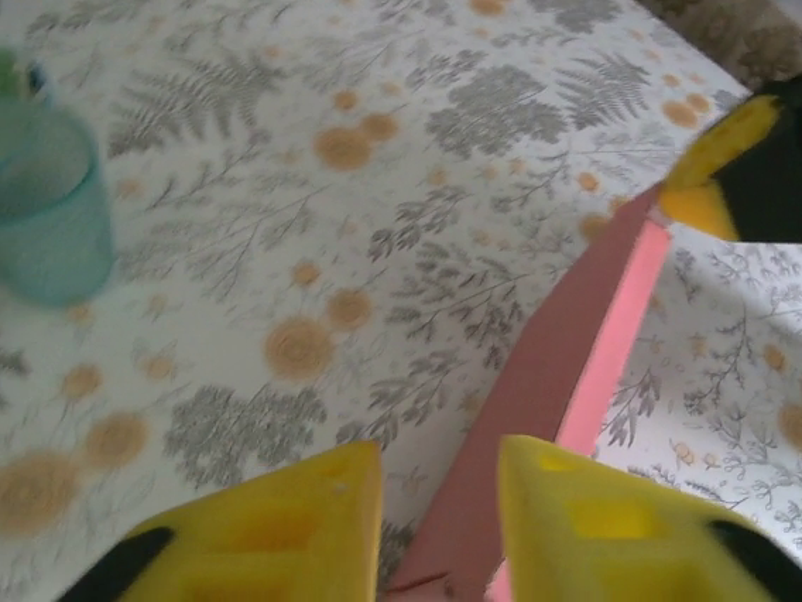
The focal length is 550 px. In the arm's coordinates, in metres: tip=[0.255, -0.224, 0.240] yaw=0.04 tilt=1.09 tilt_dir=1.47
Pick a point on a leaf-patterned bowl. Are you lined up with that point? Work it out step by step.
Leaf-patterned bowl: pixel (4, 72)
Spot straight below the gripper: (326, 588)
Error right in the picture ≈ -0.234 m
Error up in the picture ≈ 0.272 m
Picture right, in the arm's axes = (cos(yaw), sin(yaw)) = (cos(0.04), sin(0.04)) = (0.999, 0.040)
Picture up, in the arm's axes = (-sin(yaw), cos(yaw)) = (-0.040, 0.999)
Move = error right × picture right + error up × picture up = -0.234 × (0.999, 0.040) + 0.272 × (-0.040, 0.999) = (-0.245, 0.262) m
Goal = tip + move = (0.255, -0.224) + (-0.245, 0.262) = (0.010, 0.038) m
Length of the move = √((-0.245)² + 0.262²) = 0.359 m
Lined up (within 0.02 m)? 0.359 ≥ 0.02, so no
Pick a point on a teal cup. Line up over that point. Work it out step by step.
Teal cup: pixel (57, 207)
Spot straight below the gripper: (326, 588)
Error right in the picture ≈ -0.142 m
Error up in the picture ≈ 0.136 m
Picture right, in the arm's axes = (cos(yaw), sin(yaw)) = (cos(0.04), sin(0.04)) = (0.999, 0.040)
Picture up, in the arm's axes = (-sin(yaw), cos(yaw)) = (-0.040, 0.999)
Move = error right × picture right + error up × picture up = -0.142 × (0.999, 0.040) + 0.136 × (-0.040, 0.999) = (-0.147, 0.130) m
Goal = tip + move = (0.255, -0.224) + (-0.147, 0.130) = (0.108, -0.094) m
Length of the move = √((-0.147)² + 0.130²) = 0.196 m
Lined up to begin with (within 0.02 m)? 0.196 ≥ 0.02, so no
